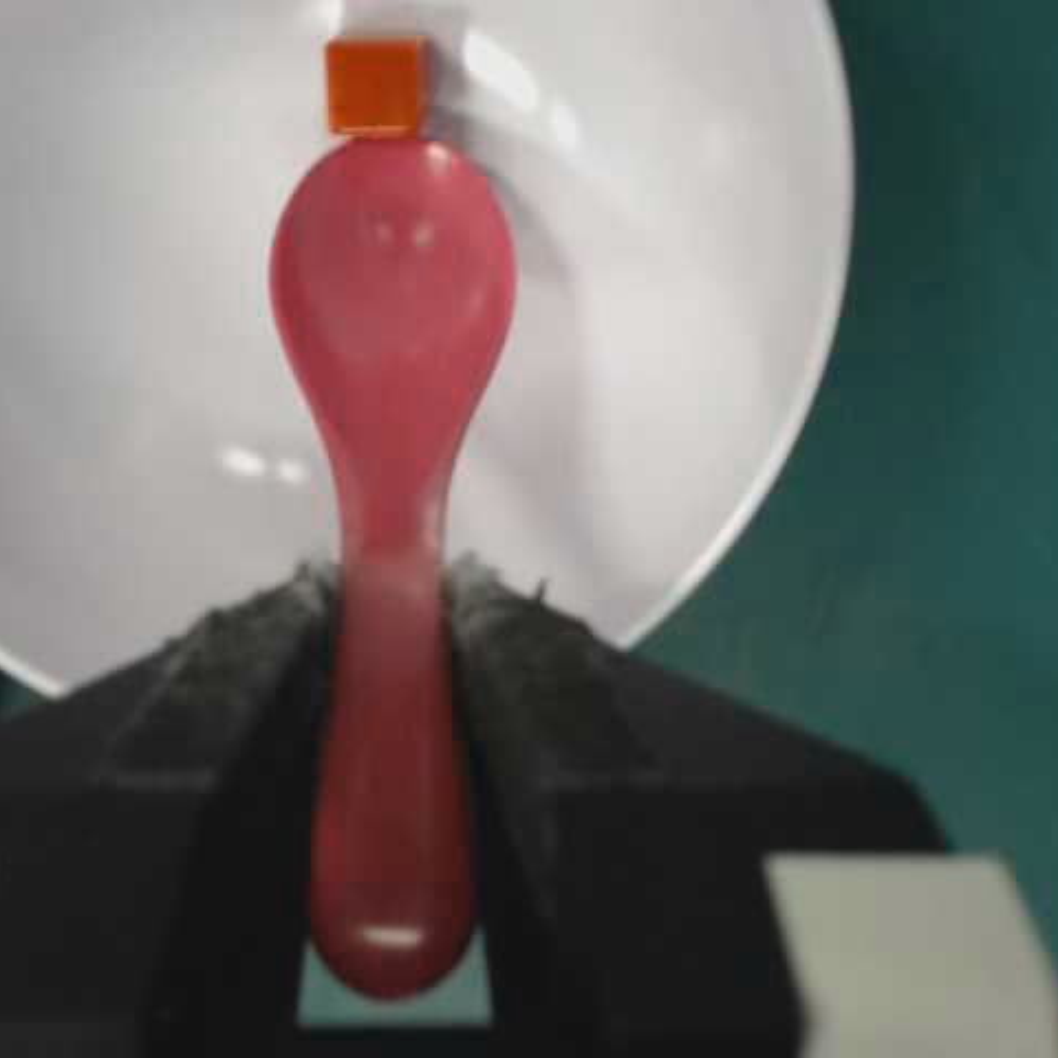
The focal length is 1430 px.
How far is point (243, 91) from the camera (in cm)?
25.2
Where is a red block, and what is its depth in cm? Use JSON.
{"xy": [375, 82], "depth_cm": 23.4}
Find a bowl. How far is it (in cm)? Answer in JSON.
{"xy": [657, 397], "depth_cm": 23.9}
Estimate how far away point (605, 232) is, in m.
0.251
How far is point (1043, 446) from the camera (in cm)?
28.0
